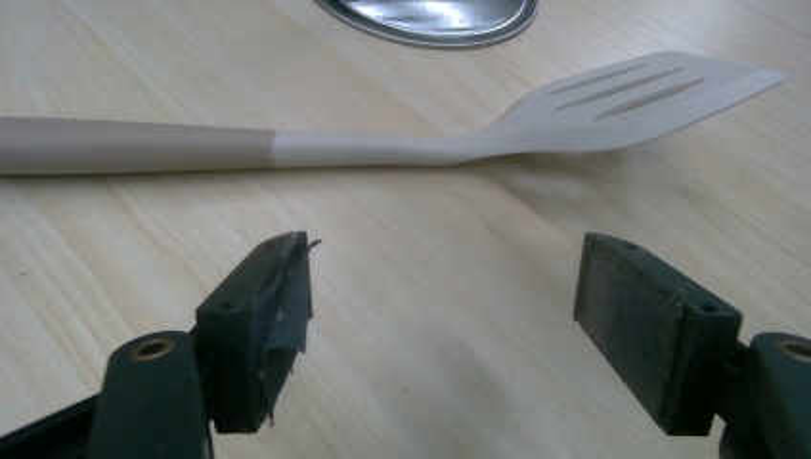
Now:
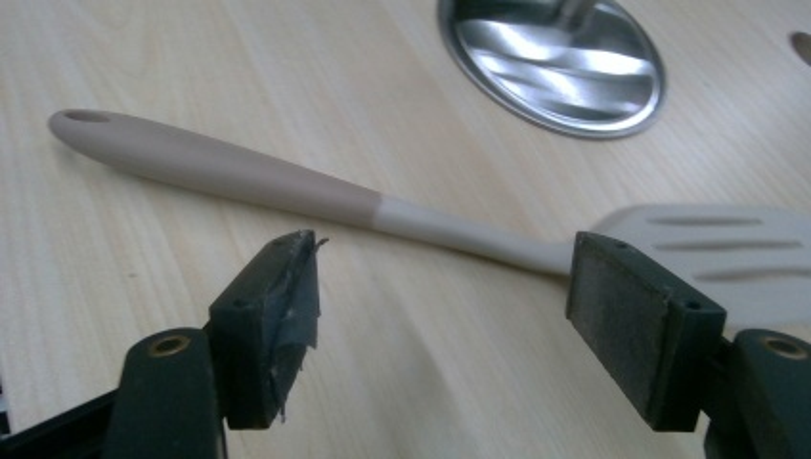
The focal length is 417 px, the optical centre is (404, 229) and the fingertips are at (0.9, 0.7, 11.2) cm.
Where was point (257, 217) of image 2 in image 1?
[152, 186]
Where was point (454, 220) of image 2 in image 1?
[356, 139]
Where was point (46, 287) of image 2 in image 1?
out of view
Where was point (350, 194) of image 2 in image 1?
[243, 139]
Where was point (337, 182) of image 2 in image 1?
[226, 131]
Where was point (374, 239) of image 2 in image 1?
[281, 177]
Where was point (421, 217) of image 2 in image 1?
[322, 143]
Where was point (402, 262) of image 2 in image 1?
[316, 192]
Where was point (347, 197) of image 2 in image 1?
[241, 144]
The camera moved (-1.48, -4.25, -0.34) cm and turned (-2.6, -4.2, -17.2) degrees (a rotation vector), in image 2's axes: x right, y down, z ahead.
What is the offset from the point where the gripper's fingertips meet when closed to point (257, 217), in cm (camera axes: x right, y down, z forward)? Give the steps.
In image 1: (152, 186)
Lens distortion: small
Corrected for the turn = (152, 186) rotated by (2.6, 4.2, 17.2) degrees = (215, 103)
Shift in y = 103 - 217 = -114 px
Pixels from centre = 103 - 229 = -126 px
Depth = (focal length * move down - pixels from centre * move ahead) / shift = (417 * (-4.25) - (-126) * (-0.34)) / (-114) = (-1772.25 - 42.84) / (-114) = -1815.09 / (-114) = 15.9 cm
Right of the camera = (x - centre x) * depth / focal length = (257 - 404) * 15.9 / 417 = -5.6 cm
Down from the camera = (y - centre y) * depth / focal length = (217 - 229) * 15.9 / 417 = -0.5 cm
Offset = (right, down, depth) - fingertips = (-5.6, -0.5, 15.9) - (0.9, 0.7, 11.2) = (-6.5, -1.2, 4.7) cm
Between the fingers? no
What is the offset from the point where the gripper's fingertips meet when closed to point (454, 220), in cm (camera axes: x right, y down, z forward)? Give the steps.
In image 1: (356, 139)
Lens distortion: small
Corrected for the turn = (356, 139) rotated by (2.6, 4.2, 17.2) degrees = (418, 114)
Shift in y = 114 - 220 = -106 px
Pixels from centre = 114 - 229 = -115 px
Depth = (focal length * move down - pixels from centre * move ahead) / shift = (417 * (-4.25) - (-115) * (-0.34)) / (-106) = (-1772.25 - 39.1) / (-106) = -1811.35 / (-106) = 17.1 cm
Right of the camera = (x - centre x) * depth / focal length = (454 - 404) * 17.1 / 417 = 2.1 cm
Down from the camera = (y - centre y) * depth / focal length = (220 - 229) * 17.1 / 417 = -0.4 cm
Offset = (right, down, depth) - fingertips = (2.1, -0.4, 17.1) - (0.9, 0.7, 11.2) = (1.2, -1.1, 5.9) cm
Between the fingers? no
